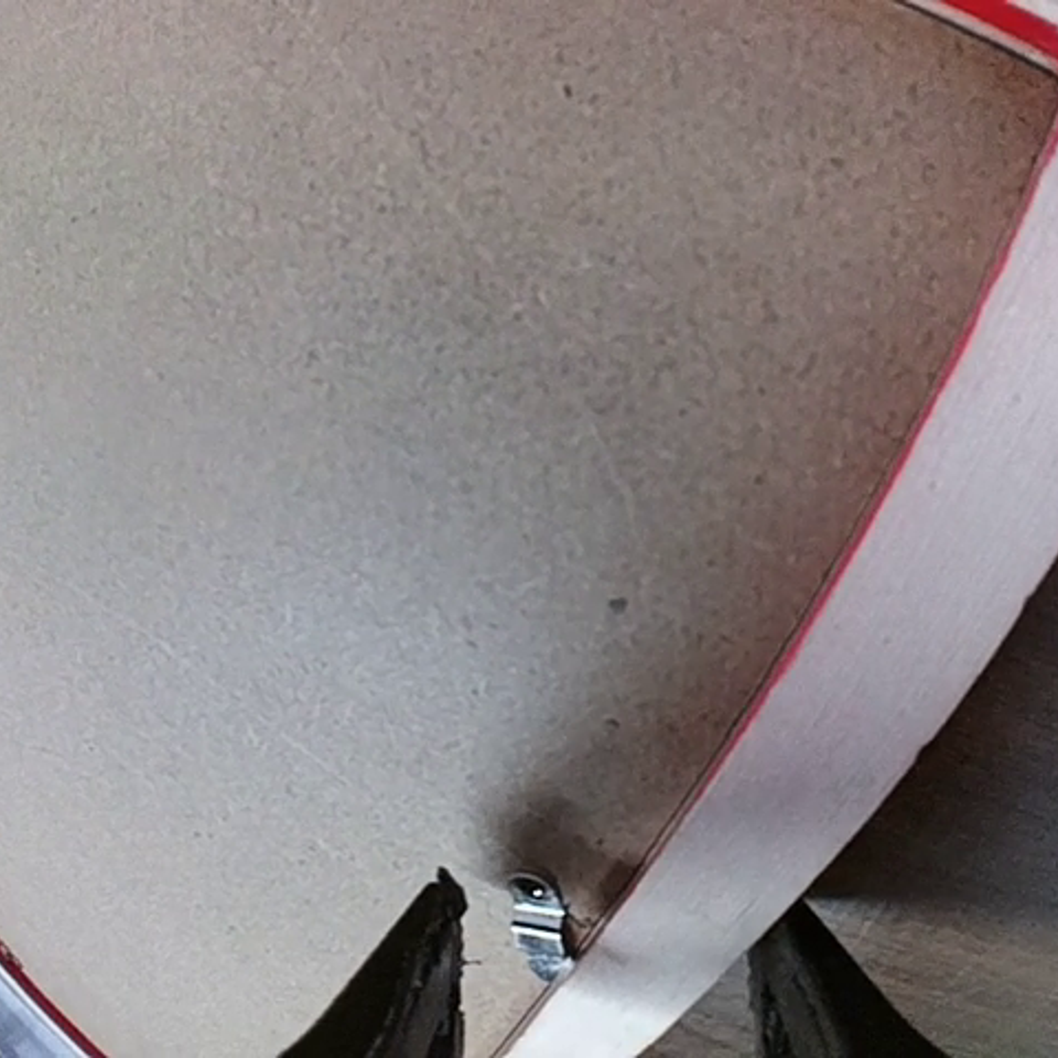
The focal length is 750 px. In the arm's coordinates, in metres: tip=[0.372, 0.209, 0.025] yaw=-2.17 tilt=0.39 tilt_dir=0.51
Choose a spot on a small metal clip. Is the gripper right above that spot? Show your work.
Small metal clip: at (543, 920)
Spot straight below the gripper: (607, 924)
Error right in the image ~ -0.009 m
Error up in the image ~ -0.001 m
Image right, in the arm's axes = (cos(yaw), sin(yaw)) = (cos(-2.17), sin(-2.17)) = (-0.564, -0.826)
Image up, in the arm's axes = (-sin(yaw), cos(yaw)) = (0.826, -0.564)
Move = error right * image right + error up * image up = -0.009 * (-0.564, -0.826) + (-0.001) * (0.826, -0.564) = (0.004, 0.008) m
Target = tip + move = (0.372, 0.209) + (0.004, 0.008) = (0.376, 0.217) m
Distance to move = sqrt(0.004**2 + 0.008**2) = 0.009 m
Lined up (within 0.02 m)? 0.009 < 0.02, so yes
